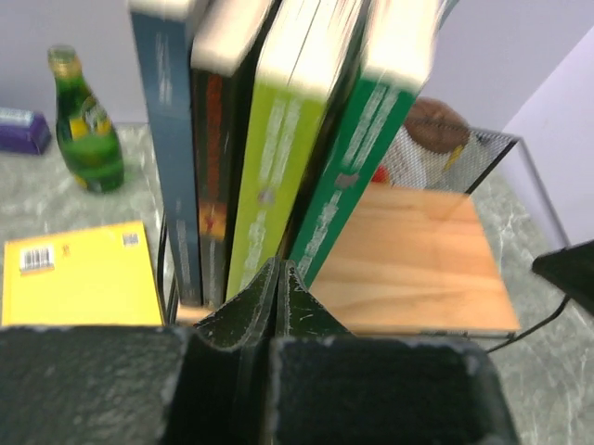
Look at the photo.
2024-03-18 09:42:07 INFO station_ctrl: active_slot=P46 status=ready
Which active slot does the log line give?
P46

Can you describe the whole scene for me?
Several thick books stand upright on a wooden board on a grey surface, with the dark gripper in front of them. A yellow item lies to the left, with a green bottle and a purple item behind it. At the back right there is a mesh panel with something brown by it, in front of a pale wall.

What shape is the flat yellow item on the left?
Rectangular.

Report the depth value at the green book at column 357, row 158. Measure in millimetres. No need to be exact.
154 mm.

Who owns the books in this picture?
The photo can't show that.

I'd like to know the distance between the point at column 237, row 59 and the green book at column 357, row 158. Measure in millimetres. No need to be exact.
66 mm.

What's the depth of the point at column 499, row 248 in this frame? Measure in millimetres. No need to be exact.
596 mm.

